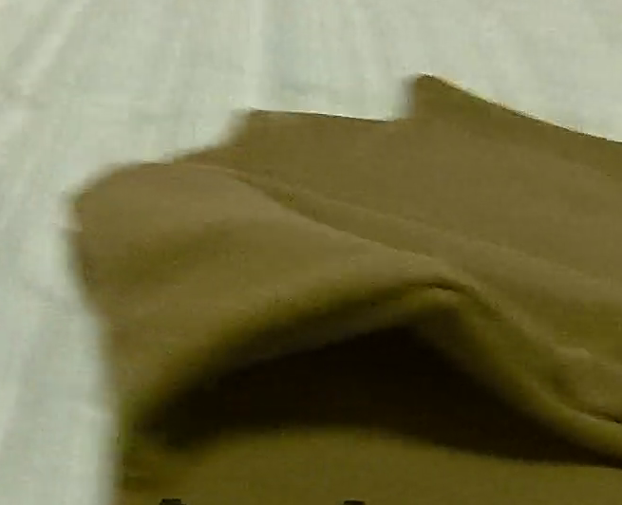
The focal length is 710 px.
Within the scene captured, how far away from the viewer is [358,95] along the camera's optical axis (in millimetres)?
428

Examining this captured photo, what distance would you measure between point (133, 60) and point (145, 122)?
83mm

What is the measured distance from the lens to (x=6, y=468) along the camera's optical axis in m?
0.201

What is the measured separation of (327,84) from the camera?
0.436 meters

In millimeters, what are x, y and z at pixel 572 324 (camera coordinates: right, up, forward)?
(92, -23, 237)

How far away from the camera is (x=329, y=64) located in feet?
1.514

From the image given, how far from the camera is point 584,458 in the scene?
8.09 inches

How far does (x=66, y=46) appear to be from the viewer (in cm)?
43.8

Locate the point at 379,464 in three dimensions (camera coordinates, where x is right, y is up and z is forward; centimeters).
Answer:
(2.0, -5.9, 19.1)

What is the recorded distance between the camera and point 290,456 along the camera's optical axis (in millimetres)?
188

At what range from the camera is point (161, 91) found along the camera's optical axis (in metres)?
0.403

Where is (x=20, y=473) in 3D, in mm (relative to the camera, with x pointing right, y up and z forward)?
(-91, -67, 200)

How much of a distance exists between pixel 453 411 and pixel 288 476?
5.7 centimetres

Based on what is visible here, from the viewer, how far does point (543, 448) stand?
206mm

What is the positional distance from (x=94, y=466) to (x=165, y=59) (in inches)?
11.80

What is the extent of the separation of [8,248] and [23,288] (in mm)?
27

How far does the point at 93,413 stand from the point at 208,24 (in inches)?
13.57
